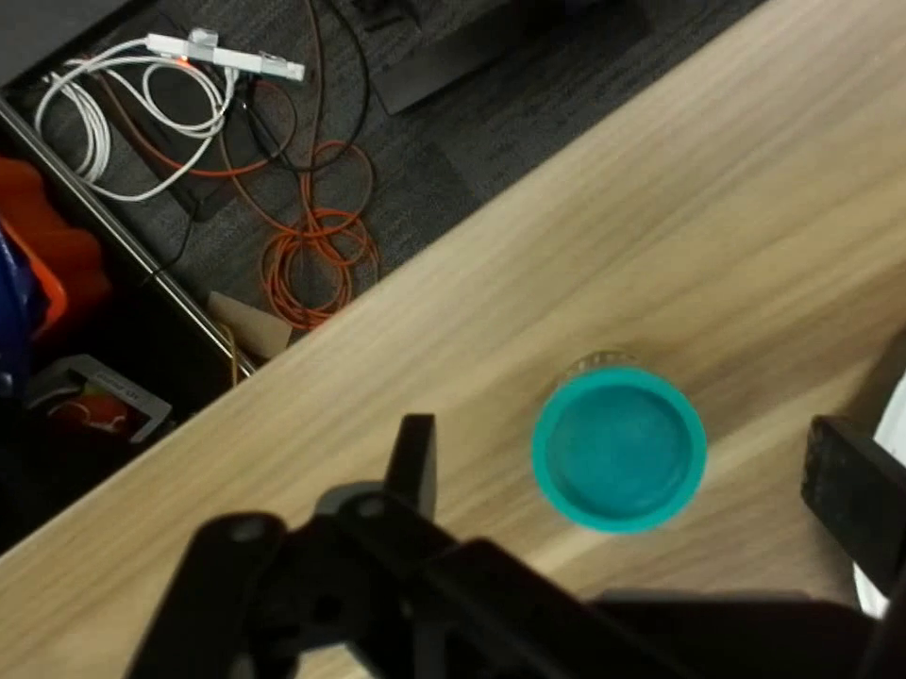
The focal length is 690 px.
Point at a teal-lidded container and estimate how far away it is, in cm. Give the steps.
Position in the image: (621, 449)
Endpoints: (534, 424), (702, 475)
Size in the image = √((702 − 534)² + (475 − 424)²) = 176 px
Real size ≈ 5.1 cm
Distance = focal length × real size ÷ size in the image = 690 × 5.1 ÷ 176 = 20.0 cm
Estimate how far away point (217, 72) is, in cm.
131.4
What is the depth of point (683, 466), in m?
0.205
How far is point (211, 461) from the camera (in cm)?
27.9
